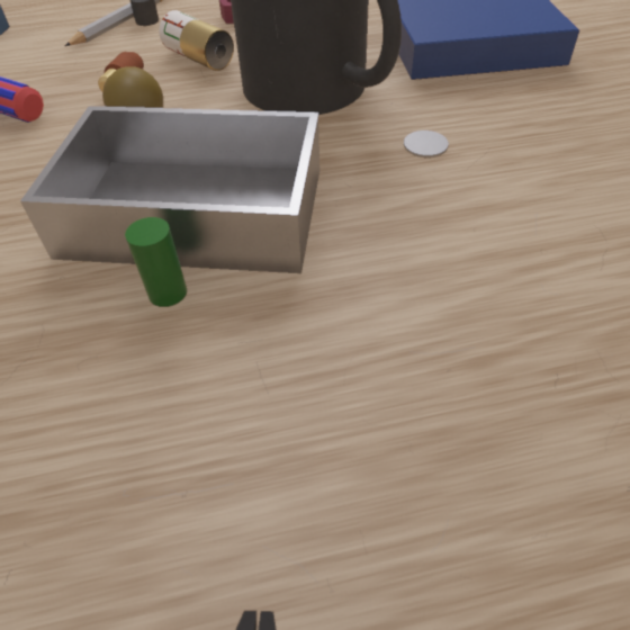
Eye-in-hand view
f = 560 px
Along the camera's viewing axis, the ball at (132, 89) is 0.313 metres out.
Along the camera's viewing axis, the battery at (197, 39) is 0.370 metres out.
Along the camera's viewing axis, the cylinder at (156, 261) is 0.224 metres out.
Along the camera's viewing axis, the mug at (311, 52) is 0.315 metres out.
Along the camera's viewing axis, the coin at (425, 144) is 0.316 metres out.
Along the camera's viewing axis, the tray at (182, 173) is 0.303 metres out.
